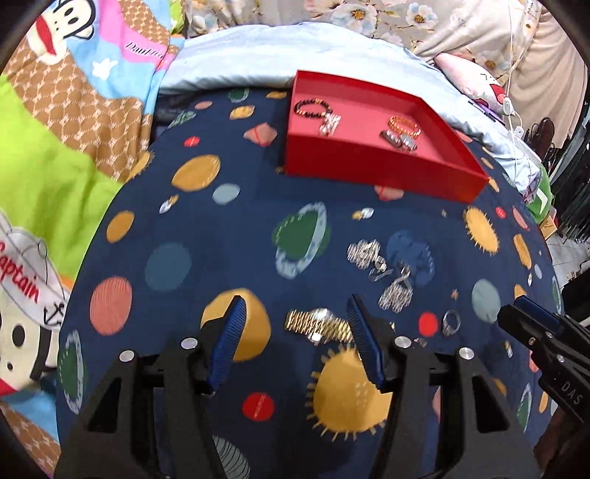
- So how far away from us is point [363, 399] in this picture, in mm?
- 116 millimeters
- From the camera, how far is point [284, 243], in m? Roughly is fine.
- 0.17 meters
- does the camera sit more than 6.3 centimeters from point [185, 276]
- Yes
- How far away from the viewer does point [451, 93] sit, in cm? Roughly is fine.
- 55 centimeters
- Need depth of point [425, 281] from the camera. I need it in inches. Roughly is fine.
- 7 inches
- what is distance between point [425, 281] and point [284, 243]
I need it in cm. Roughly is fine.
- 12 centimeters
